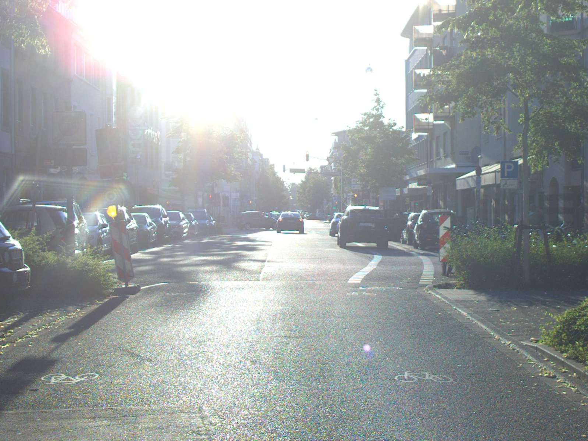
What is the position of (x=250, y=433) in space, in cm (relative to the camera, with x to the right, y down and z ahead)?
(-30, 143, 855)

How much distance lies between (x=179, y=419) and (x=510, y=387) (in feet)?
10.2

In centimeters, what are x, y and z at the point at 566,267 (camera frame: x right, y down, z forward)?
(495, 84, 2284)

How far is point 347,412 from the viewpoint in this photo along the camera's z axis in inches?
367

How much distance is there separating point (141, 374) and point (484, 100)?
1293 centimetres

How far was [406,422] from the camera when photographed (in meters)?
8.92

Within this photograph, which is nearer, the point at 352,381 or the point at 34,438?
the point at 34,438

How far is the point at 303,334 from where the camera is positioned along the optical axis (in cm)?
1463

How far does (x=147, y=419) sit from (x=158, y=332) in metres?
6.07

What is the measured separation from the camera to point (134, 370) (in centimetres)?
1170

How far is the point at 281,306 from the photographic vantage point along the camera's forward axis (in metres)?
18.6

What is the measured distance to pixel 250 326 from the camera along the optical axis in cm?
1551

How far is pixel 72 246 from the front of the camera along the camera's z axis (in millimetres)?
25315

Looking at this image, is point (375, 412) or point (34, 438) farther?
point (375, 412)

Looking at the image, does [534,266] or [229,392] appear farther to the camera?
[534,266]

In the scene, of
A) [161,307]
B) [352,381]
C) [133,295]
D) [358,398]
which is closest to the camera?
[358,398]

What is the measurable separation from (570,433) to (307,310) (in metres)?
9.57

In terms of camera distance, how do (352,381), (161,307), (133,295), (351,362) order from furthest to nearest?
(133,295), (161,307), (351,362), (352,381)

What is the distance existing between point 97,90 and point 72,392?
53493 millimetres

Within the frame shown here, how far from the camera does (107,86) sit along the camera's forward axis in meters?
65.4

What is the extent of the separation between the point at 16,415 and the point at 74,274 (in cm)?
1170

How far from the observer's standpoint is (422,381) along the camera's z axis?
35.9ft

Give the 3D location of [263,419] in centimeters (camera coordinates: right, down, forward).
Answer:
(-22, 141, 898)
